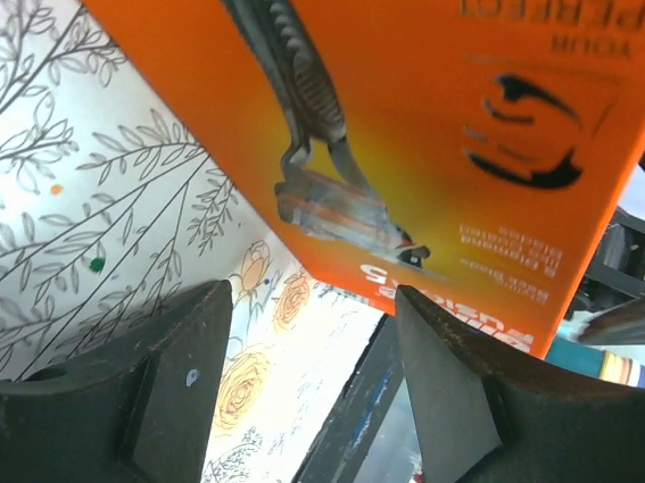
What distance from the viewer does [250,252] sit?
0.161 m

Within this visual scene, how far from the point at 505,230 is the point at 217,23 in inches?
2.63

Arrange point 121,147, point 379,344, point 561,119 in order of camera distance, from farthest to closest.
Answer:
point 379,344, point 121,147, point 561,119

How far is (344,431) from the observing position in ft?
1.072

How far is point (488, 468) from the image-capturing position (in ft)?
0.233

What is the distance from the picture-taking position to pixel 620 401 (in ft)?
0.139

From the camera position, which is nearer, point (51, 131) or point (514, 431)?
point (514, 431)

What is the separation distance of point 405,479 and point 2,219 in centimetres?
65.6

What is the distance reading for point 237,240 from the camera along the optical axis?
0.498ft

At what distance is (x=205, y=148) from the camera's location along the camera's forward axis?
0.124 m

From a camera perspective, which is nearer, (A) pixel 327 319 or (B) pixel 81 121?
(B) pixel 81 121

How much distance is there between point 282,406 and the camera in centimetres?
22.0

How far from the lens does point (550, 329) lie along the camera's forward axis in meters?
0.118

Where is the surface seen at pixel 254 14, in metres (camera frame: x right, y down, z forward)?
(-0.011, -0.036, 0.070)

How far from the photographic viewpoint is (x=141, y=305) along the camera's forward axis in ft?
0.405

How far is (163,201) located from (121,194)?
0.013 metres

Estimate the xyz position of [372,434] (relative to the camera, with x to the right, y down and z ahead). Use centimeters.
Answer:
(4.4, 16.9, 38.9)

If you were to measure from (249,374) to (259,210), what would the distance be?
0.076 meters

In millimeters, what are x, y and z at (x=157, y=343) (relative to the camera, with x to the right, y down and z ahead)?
(-34, 21, 91)

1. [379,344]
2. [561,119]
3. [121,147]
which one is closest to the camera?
[561,119]

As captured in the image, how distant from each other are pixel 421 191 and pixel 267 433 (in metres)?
0.166

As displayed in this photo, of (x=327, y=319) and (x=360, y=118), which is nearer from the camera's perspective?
(x=360, y=118)

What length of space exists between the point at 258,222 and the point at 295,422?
13.2 centimetres
